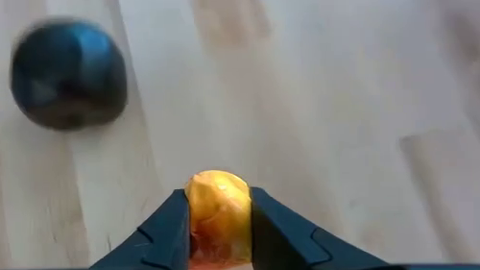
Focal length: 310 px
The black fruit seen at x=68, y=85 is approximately 5.1 cm in width.
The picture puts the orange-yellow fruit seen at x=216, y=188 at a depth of 9.7 cm.
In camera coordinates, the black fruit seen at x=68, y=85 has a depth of 14.0 cm.
